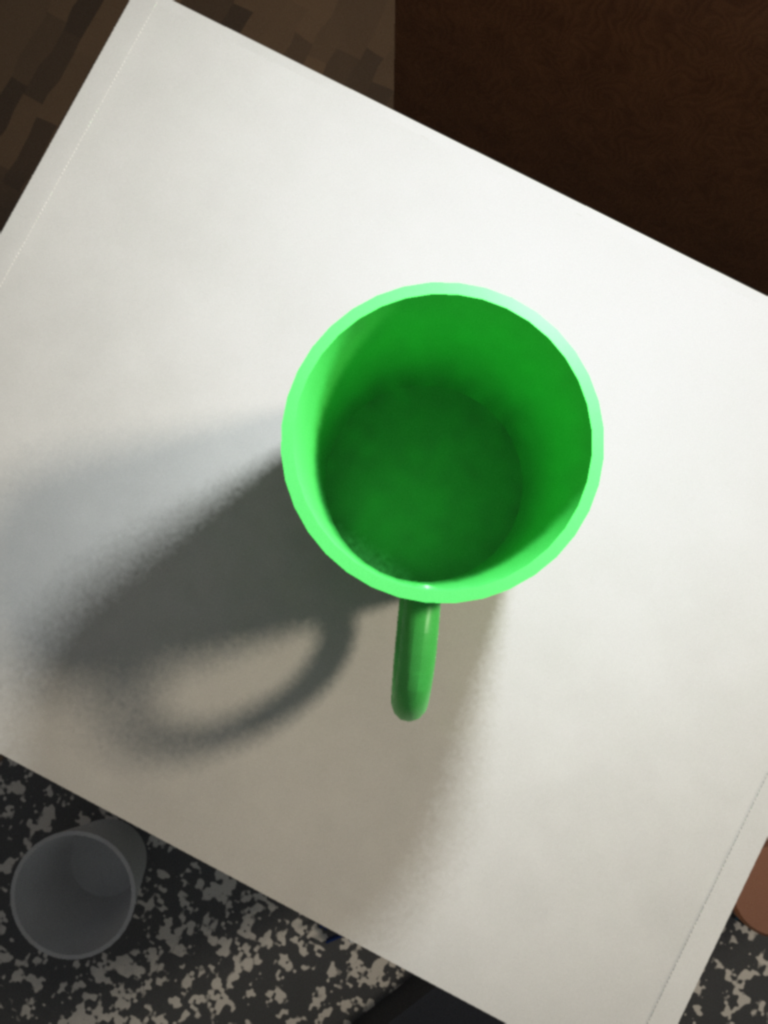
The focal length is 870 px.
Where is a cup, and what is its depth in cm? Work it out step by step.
Location: (79, 888)
Opposite edges: (17, 869), (135, 902)
Size in pixels = √((135 - 17)² + (902 - 869)²) = 123 px
Actual size ≈ 8.8 cm
Depth = focal length × actual size / size in pixels = 870 × 8.8 / 123 = 62.2 cm
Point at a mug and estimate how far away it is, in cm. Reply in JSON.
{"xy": [441, 454], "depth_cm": 31.9}
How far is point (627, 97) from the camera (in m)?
0.668
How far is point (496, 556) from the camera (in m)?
0.297
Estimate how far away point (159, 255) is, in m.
0.328
